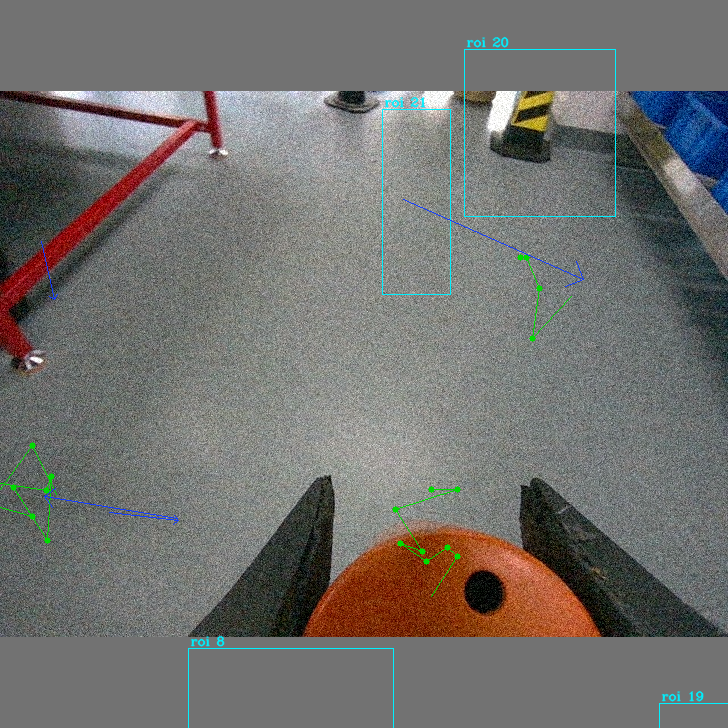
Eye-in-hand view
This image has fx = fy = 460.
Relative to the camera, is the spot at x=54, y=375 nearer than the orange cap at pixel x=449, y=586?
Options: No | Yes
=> No
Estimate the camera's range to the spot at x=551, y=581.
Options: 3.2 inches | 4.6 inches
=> 3.2 inches
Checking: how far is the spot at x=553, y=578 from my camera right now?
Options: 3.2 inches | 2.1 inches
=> 3.2 inches
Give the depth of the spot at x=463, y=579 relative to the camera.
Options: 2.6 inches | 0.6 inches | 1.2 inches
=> 2.6 inches
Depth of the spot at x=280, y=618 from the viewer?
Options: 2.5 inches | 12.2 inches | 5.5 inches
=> 2.5 inches
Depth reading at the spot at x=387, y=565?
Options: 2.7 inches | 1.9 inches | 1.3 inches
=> 2.7 inches
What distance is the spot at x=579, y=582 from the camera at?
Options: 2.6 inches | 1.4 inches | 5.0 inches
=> 2.6 inches
